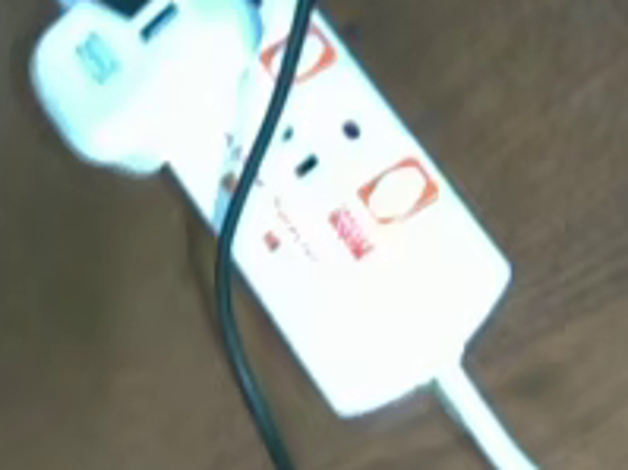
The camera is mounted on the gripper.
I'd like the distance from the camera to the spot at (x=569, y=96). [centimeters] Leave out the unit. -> 32.9
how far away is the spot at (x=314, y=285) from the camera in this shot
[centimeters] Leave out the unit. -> 31.9
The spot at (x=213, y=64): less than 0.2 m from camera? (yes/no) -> no
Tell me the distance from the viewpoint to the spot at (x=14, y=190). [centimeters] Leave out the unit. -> 38.6
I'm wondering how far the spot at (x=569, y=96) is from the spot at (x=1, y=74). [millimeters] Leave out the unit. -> 212
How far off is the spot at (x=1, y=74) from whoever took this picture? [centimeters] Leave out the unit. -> 39.5
